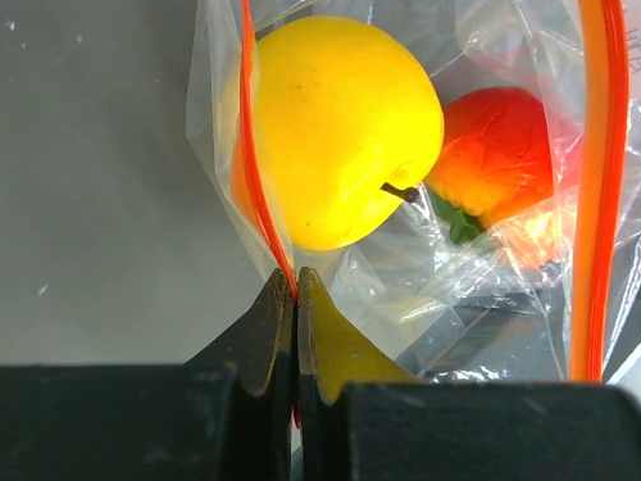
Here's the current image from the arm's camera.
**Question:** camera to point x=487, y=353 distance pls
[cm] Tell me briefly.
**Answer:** Point x=487, y=353 sits about 31.3 cm away.

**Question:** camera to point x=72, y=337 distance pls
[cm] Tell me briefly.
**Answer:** Point x=72, y=337 sits about 19.1 cm away.

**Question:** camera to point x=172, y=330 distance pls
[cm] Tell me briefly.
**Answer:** Point x=172, y=330 sits about 21.2 cm away.

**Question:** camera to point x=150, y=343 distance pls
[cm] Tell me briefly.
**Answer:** Point x=150, y=343 sits about 20.8 cm away.

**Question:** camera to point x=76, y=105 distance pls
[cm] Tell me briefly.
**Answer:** Point x=76, y=105 sits about 17.3 cm away.

